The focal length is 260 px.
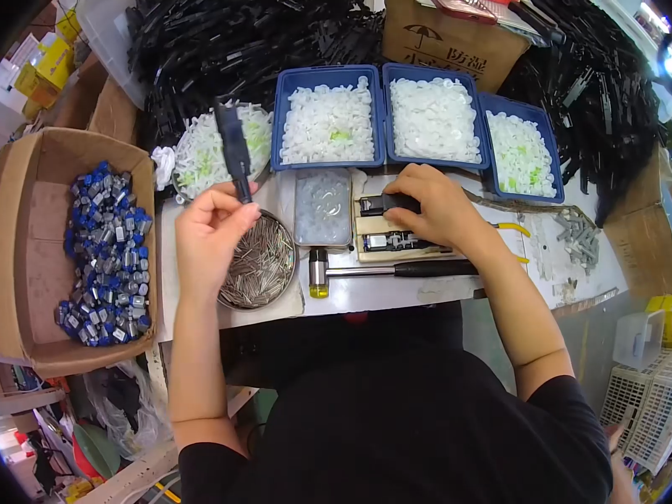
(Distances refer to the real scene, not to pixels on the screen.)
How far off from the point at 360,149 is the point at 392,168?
61mm

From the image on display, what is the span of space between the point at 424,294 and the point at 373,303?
2.72 inches

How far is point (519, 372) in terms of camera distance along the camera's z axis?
10.19 inches

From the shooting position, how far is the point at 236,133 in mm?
198

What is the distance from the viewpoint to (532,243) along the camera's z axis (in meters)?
0.324

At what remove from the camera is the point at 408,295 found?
32.6 cm

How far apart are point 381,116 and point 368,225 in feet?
0.483

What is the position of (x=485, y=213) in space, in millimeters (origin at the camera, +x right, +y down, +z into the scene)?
(222, -58, 336)

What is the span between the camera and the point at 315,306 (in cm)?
33.6

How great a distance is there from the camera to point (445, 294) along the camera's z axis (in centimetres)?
32.5

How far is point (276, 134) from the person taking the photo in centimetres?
31.2

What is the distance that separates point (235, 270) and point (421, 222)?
250 millimetres

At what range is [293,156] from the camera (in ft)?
1.040

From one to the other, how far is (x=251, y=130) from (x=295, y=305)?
0.257 meters

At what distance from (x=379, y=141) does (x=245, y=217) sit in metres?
0.190

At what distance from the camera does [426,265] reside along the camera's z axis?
32.0cm

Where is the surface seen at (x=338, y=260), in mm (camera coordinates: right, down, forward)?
(3, 12, 341)

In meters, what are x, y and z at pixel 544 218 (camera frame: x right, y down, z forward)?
(0.345, -0.057, 0.326)
